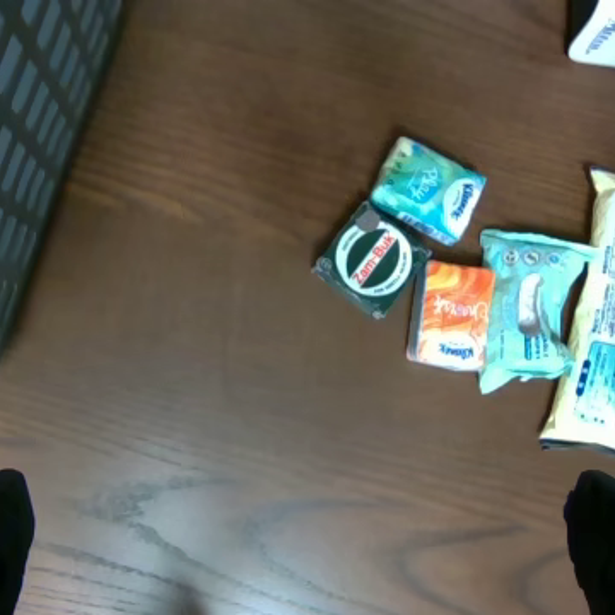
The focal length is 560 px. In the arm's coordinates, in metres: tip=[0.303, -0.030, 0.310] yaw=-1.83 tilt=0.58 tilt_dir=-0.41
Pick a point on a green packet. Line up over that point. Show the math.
Green packet: at (371, 262)
Spot straight below the gripper: (248, 401)
Error right in the image ≈ 0.086 m
Error up in the image ≈ 0.101 m
Image right, in the arm's axes = (cos(yaw), sin(yaw)) = (cos(-1.83), sin(-1.83)) = (-0.256, -0.967)
Image up, in the arm's axes = (-sin(yaw), cos(yaw)) = (0.967, -0.256)
Move = error right · image right + error up · image up = 0.086 · (-0.256, -0.967) + 0.101 · (0.967, -0.256) = (0.076, -0.109) m
New position = tip + move = (0.303, -0.030) + (0.076, -0.109) = (0.379, -0.139) m
Distance to move = √(0.076² + (-0.109)²) = 0.133 m
Lined up before the move (within 0.02 m)? 0.133 ≥ 0.02, so no
